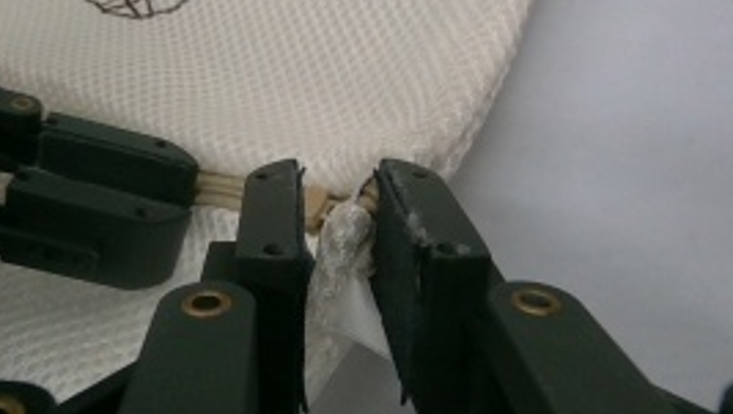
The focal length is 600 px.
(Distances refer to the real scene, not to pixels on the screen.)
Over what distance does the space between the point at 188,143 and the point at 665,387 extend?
128 mm

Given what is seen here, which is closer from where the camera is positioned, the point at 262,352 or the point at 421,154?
the point at 262,352

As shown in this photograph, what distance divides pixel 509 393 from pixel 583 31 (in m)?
0.127

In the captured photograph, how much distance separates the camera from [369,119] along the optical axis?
0.537ft

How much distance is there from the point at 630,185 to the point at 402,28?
0.080 m

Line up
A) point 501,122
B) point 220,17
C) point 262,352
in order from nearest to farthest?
1. point 262,352
2. point 501,122
3. point 220,17

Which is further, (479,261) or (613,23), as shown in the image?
(613,23)

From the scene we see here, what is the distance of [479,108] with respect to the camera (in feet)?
0.487

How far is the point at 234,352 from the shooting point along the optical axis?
0.061m

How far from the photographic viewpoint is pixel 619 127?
0.145m

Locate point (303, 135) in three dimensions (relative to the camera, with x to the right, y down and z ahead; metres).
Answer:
(-0.018, -0.020, 0.163)

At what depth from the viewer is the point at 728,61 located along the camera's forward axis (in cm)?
14.7

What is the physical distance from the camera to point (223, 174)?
0.528 feet

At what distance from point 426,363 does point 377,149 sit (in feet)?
0.239

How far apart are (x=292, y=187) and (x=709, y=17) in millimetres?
123

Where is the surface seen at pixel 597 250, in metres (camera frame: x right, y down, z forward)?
(0.047, 0.009, 0.130)

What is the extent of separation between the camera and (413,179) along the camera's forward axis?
0.099m

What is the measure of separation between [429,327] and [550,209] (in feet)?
0.227

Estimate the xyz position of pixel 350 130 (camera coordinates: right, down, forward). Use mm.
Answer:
(-5, -21, 162)

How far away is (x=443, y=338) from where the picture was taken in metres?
0.079

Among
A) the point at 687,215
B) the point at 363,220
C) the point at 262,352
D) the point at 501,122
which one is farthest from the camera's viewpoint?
the point at 501,122

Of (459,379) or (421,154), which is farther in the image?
(421,154)

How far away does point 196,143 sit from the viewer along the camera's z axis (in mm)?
167
